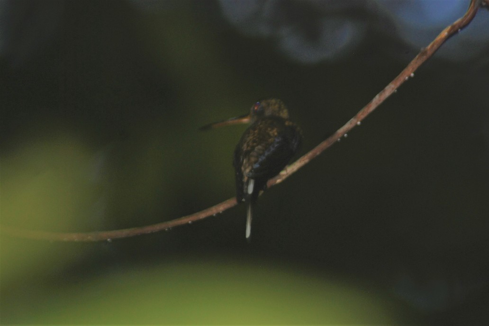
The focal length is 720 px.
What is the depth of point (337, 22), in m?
0.512
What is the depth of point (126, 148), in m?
0.493
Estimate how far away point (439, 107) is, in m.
0.515
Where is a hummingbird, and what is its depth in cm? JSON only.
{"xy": [261, 149], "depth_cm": 50.2}
